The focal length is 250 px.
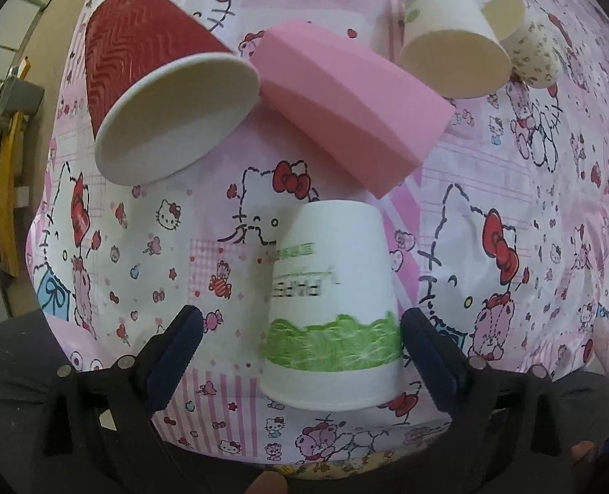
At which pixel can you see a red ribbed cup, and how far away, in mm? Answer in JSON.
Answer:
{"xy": [156, 83], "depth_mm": 62}

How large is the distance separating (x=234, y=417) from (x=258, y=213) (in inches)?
5.95

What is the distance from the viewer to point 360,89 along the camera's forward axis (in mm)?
88

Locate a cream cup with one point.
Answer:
[451, 38]

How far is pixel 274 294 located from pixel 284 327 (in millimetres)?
18

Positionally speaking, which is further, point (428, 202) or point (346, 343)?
point (428, 202)

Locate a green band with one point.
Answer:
(334,347)

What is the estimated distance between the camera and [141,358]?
0.225 ft

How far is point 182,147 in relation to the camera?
0.128m

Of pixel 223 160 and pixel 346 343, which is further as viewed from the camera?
pixel 223 160

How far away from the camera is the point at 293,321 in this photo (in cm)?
10.1

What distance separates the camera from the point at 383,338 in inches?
3.79

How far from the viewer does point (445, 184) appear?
15.3 cm

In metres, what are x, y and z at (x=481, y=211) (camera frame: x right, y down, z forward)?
(0.131, -0.025, 0.154)

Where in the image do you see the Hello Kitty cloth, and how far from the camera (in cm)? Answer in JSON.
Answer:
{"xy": [505, 222], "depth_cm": 15.4}

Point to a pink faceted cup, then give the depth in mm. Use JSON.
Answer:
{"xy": [353, 99], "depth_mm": 90}

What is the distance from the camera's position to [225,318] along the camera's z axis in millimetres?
149

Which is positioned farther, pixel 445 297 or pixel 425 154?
pixel 445 297

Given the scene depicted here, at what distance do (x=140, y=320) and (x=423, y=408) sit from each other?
23.9 centimetres

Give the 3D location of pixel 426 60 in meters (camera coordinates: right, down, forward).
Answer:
(0.071, -0.108, 0.104)

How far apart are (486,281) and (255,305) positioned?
167 millimetres

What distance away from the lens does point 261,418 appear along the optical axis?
0.159 metres
